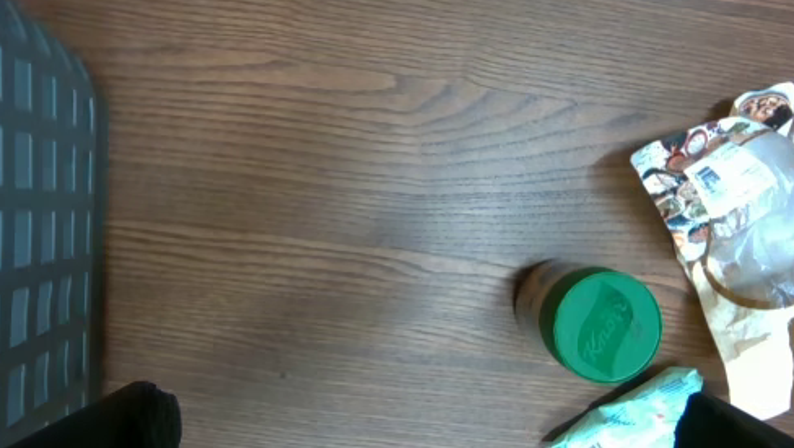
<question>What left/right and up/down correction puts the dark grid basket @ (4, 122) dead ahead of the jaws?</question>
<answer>Left 17.8 centimetres, up 1.5 centimetres</answer>
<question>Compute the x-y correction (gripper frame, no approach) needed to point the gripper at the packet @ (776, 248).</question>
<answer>Right 24.1 centimetres, down 9.8 centimetres</answer>
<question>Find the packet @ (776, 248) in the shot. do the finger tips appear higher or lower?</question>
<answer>Lower</answer>
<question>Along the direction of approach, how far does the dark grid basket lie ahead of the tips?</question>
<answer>Approximately 14.7 centimetres</answer>
